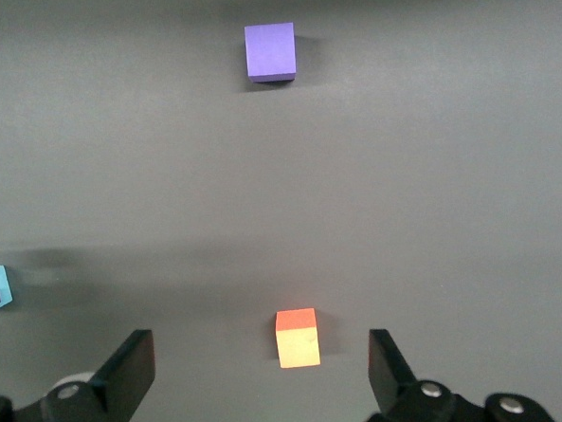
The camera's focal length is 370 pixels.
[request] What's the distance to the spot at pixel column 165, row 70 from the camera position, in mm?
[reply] approx. 518 mm
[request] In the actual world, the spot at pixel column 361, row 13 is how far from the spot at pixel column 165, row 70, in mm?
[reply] approx. 283 mm
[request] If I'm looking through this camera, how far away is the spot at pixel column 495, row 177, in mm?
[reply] approx. 540 mm
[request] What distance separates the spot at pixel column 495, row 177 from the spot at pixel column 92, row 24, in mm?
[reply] approx. 618 mm
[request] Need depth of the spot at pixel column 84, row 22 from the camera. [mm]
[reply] approx. 507 mm
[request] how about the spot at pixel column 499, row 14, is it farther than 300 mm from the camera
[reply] yes
